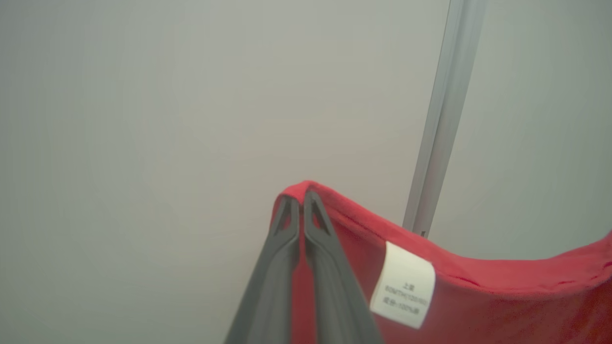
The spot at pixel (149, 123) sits 28.2 centimetres from the camera.
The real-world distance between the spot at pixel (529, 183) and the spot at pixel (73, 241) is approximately 77.8 centimetres.
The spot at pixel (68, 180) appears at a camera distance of 27.5 centimetres.
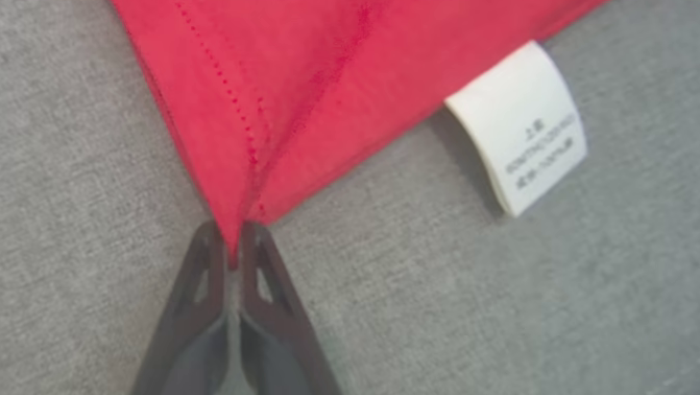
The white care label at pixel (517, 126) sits 11.8 centimetres from the camera.
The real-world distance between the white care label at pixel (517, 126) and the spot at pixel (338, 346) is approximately 6.0 centimetres.
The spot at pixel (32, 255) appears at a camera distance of 10.0 centimetres.
